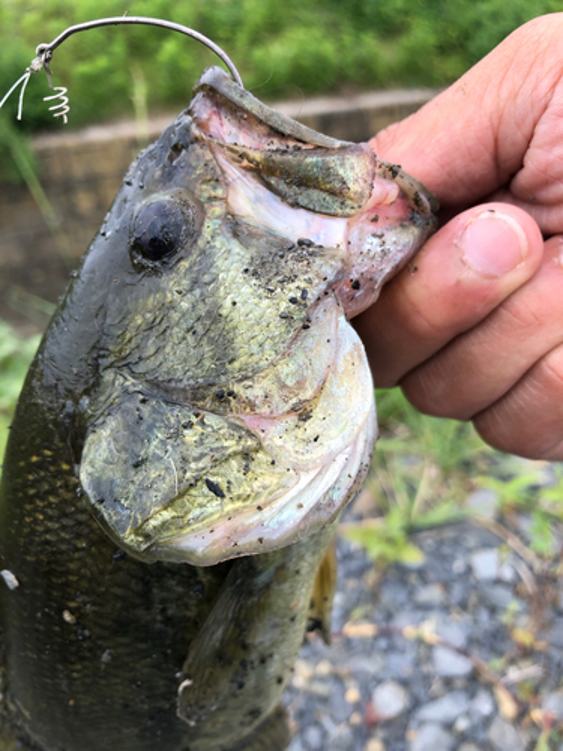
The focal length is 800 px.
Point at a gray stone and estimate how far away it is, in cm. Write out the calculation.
Pixel: (445, 708)
Opposite edges: (418, 718), (469, 699)
Size in the image = sqrt((469 - 418)**2 + (718 - 699)**2) = 54 px
Actual size ~ 2.2 cm
Distance = focal length * actual size / size in the image = 800 * 2.2 / 54 = 32.6 cm
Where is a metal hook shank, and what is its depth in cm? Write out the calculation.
Pixel: (138, 20)
Opposite edges: (39, 45), (231, 60)
Size in the image = sqrt((231 - 39)**2 + (60 - 45)**2) = 193 px
Actual size ~ 3.9 cm
Distance = focal length * actual size / size in the image = 800 * 3.9 / 193 = 16.2 cm
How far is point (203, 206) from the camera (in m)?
0.162
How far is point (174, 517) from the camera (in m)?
0.153
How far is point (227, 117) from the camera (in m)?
0.163
